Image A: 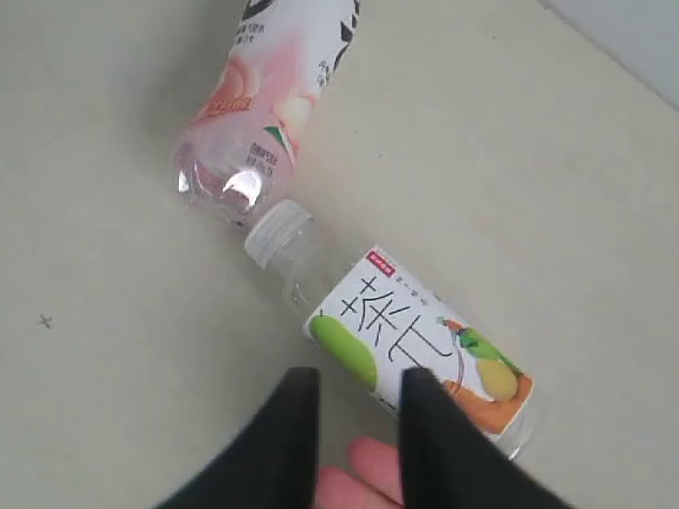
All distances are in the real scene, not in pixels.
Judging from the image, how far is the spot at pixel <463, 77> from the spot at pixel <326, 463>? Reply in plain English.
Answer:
The segment joining the spot at pixel <463, 77> and the spot at pixel <326, 463> has a length of 26.3 cm.
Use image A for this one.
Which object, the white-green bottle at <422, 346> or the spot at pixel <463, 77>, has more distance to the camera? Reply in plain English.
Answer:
For the white-green bottle at <422, 346> versus the spot at pixel <463, 77>, the deeper object is the spot at pixel <463, 77>.
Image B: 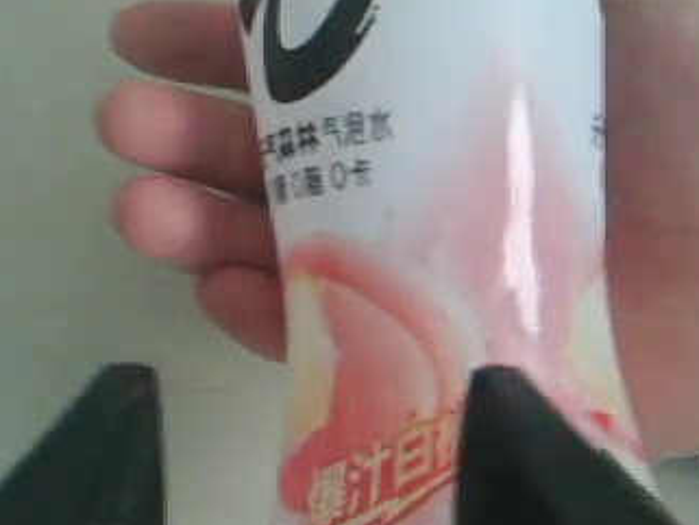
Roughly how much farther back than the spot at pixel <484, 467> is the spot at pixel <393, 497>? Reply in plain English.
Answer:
Depth-wise, the spot at pixel <393, 497> exceeds the spot at pixel <484, 467> by 5.5 cm.
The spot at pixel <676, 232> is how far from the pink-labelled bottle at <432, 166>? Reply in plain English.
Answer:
The estimated distance from the spot at pixel <676, 232> to the pink-labelled bottle at <432, 166> is 7.0 cm.
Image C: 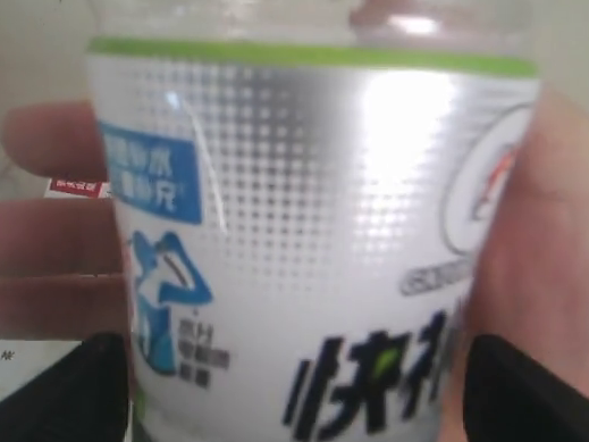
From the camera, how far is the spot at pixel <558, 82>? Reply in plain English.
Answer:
Measured from the camera, the spot at pixel <558, 82> is 24.4 cm away.
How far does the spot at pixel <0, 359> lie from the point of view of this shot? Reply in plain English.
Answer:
The estimated depth of the spot at pixel <0, 359> from the camera is 19.9 cm.
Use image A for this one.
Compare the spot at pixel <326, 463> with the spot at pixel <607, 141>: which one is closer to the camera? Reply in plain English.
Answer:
Comparing the spot at pixel <326, 463> and the spot at pixel <607, 141>, the smaller distance from the camera belongs to the spot at pixel <326, 463>.
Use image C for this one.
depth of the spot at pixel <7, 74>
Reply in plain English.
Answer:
In camera coordinates, the spot at pixel <7, 74> has a depth of 24.9 cm.
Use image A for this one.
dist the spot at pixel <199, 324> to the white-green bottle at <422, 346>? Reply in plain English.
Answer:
The direct distance between the spot at pixel <199, 324> and the white-green bottle at <422, 346> works out to 13.7 cm.
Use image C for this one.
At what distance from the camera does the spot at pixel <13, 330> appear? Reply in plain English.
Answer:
From the lens, the spot at pixel <13, 330> is about 13.0 cm away.
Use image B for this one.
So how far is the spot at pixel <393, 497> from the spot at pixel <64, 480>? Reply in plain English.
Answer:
As the crow flies, the spot at pixel <393, 497> to the spot at pixel <64, 480> is 7.9 cm.
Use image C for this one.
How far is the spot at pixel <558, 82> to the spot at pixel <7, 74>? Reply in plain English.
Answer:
In the real scene, the spot at pixel <558, 82> and the spot at pixel <7, 74> are separated by 24.1 cm, point to point.
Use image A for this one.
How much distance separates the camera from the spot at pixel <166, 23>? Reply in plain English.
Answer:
From where the picture was taken, the spot at pixel <166, 23> is about 40.7 cm away.
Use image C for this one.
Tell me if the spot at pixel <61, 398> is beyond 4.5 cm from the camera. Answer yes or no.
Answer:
yes
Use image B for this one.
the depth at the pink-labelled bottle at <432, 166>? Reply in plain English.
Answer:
The picture puts the pink-labelled bottle at <432, 166> at a depth of 16.3 cm.
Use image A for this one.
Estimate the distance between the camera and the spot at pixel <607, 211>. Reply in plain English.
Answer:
The z-distance from the camera to the spot at pixel <607, 211> is 39.2 cm.
